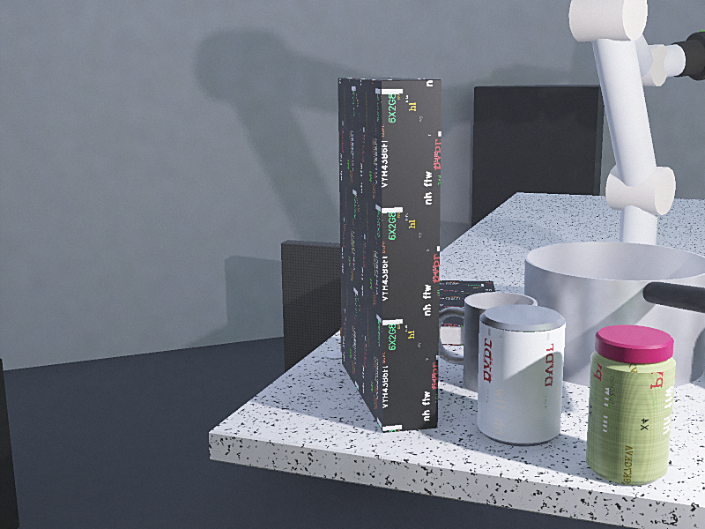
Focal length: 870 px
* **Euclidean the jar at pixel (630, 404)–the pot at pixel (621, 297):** 8.5 in
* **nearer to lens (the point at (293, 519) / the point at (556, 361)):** the point at (556, 361)
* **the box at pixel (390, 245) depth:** 29.6 in
